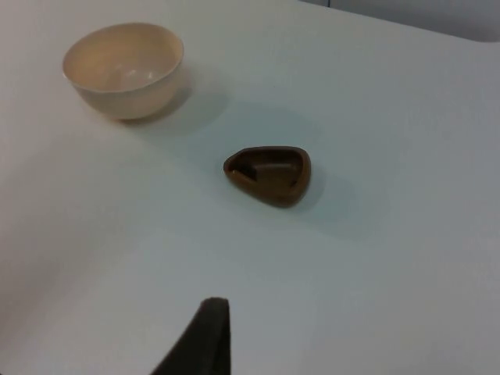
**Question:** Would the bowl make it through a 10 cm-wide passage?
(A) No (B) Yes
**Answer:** (A)

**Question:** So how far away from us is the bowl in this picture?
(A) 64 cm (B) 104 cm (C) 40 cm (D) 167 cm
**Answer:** (A)

